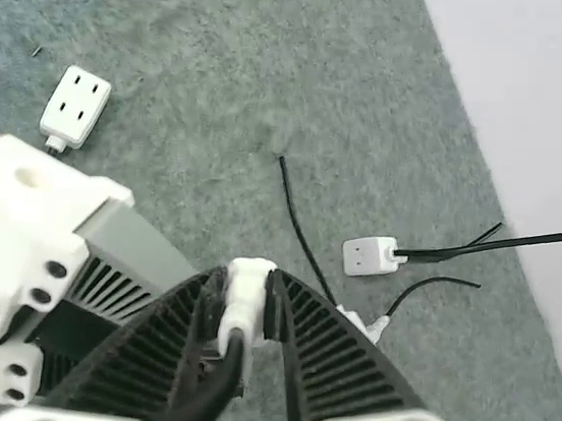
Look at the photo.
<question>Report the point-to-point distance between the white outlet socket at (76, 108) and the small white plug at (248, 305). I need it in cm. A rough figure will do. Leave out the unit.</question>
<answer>24</answer>
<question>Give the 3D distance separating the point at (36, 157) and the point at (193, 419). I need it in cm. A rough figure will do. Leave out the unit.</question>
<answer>9</answer>
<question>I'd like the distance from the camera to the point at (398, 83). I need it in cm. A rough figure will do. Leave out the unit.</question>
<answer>47</answer>
